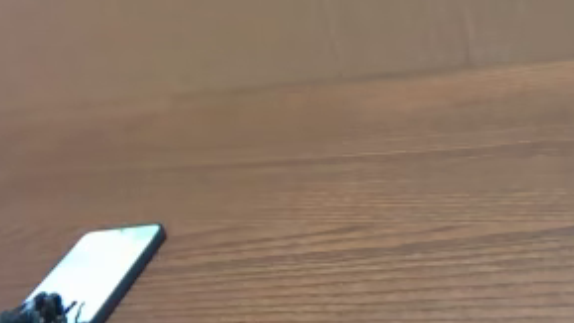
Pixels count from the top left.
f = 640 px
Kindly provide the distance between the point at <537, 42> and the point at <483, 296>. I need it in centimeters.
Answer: 32.5 cm.
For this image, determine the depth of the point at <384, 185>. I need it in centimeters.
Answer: 49.0 cm.
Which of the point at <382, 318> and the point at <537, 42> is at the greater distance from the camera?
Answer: The point at <537, 42>.
